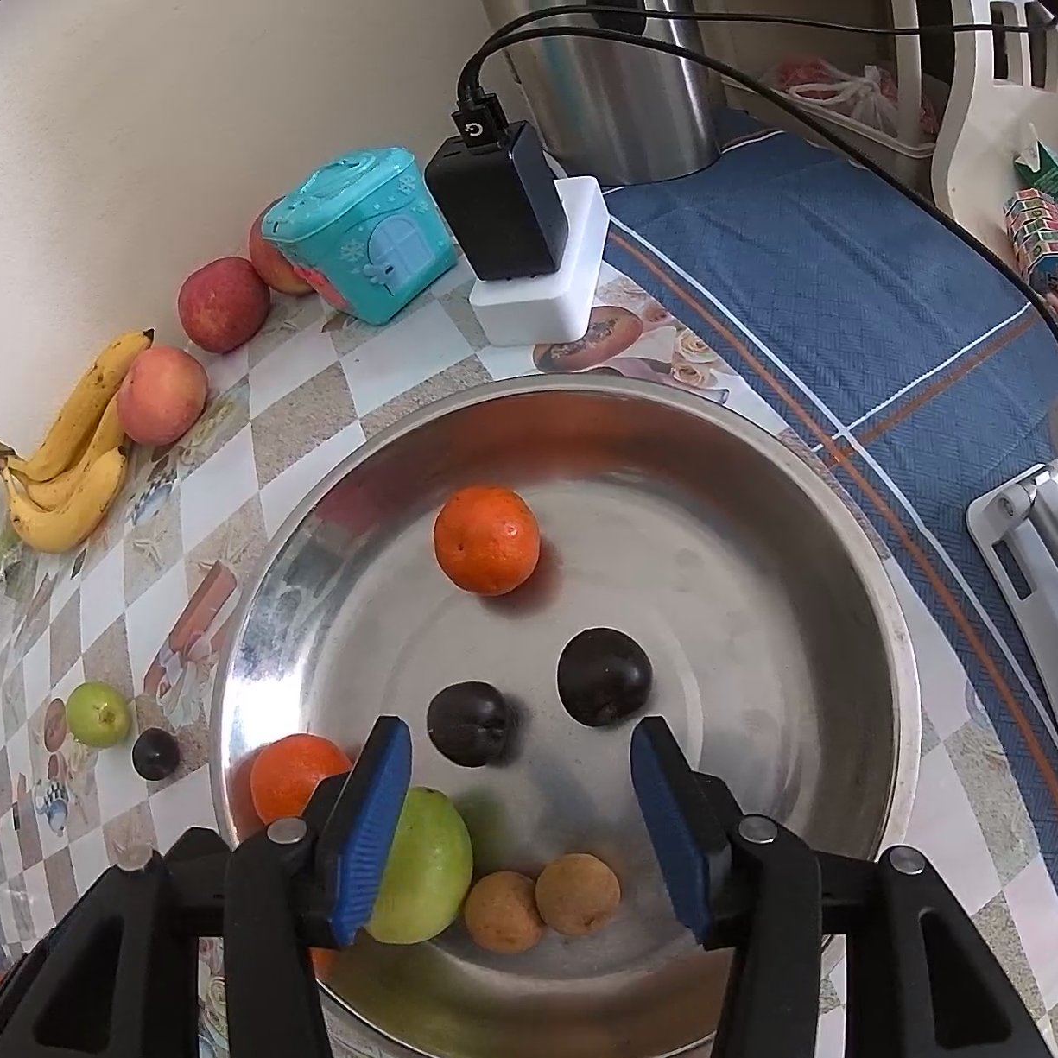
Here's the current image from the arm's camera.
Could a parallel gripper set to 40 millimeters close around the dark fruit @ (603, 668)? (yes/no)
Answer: yes
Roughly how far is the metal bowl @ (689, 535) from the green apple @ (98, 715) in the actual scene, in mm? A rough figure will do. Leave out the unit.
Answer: 300
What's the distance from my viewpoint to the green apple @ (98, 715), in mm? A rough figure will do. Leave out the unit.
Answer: 215
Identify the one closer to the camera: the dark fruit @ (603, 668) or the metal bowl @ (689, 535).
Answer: dark fruit
